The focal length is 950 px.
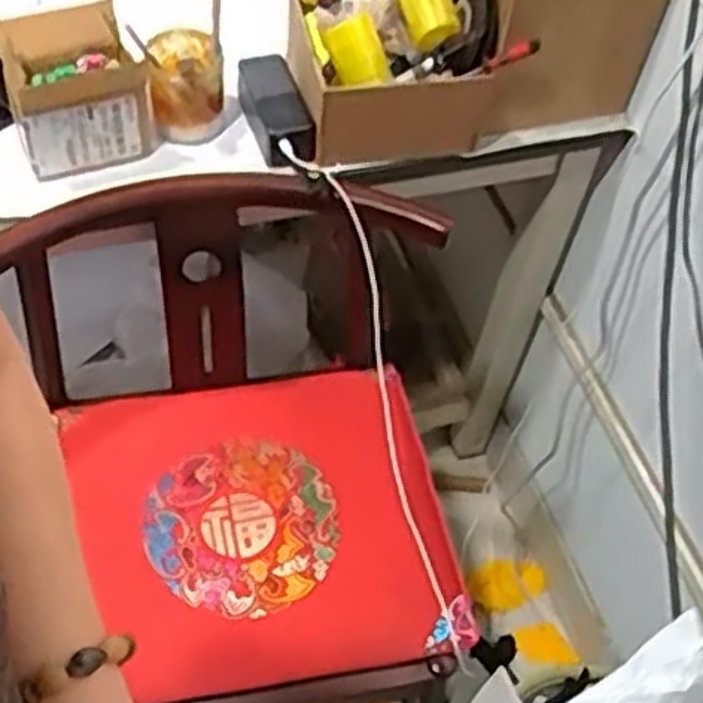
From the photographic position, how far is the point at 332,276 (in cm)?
178.1

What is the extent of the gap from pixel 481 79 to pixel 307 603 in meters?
0.60

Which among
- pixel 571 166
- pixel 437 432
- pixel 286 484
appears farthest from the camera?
pixel 437 432

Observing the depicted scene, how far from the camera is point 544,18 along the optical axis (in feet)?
3.64

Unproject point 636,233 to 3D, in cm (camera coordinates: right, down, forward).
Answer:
(32.8, -13.2, 114.2)

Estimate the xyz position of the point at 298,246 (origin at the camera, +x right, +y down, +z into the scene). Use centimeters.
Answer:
(-11.5, -21.8, 207.4)

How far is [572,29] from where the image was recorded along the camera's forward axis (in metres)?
1.10

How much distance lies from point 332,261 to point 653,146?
75.7cm

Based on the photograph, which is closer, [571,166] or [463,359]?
[571,166]

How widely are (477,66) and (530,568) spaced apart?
0.85 meters

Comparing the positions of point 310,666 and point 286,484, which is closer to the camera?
point 310,666

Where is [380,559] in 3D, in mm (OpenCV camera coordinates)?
(34, 240, 1073)

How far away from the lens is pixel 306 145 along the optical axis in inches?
42.41

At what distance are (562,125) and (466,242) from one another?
46.2 cm

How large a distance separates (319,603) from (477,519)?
622 mm

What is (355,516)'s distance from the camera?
3.646 ft

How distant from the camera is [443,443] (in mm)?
1772

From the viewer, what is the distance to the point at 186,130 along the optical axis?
1.09 metres

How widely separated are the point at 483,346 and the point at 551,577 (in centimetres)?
41.9

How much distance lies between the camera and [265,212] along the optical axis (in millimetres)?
1053

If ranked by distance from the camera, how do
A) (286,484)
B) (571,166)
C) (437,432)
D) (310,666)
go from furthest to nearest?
(437,432), (571,166), (286,484), (310,666)

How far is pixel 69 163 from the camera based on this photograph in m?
1.03

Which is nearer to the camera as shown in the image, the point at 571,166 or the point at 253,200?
the point at 253,200
